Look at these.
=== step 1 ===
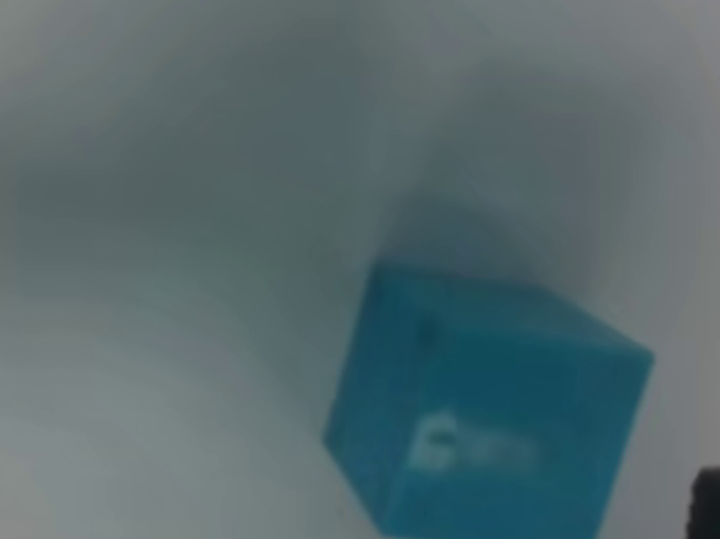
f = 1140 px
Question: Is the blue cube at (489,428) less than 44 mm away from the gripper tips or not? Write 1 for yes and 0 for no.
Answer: 0

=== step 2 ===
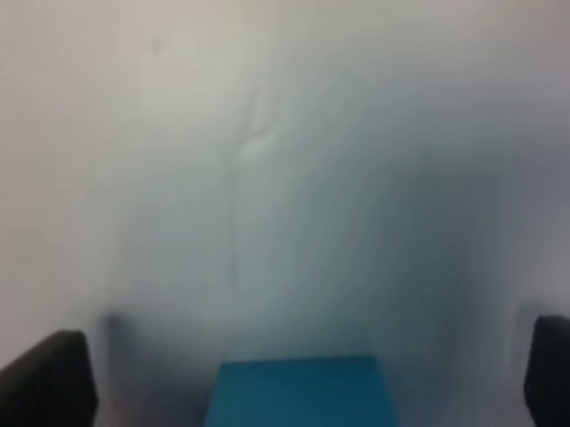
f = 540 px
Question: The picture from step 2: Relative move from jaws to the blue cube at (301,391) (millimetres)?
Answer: 1 to the right / 10 down / 2 back

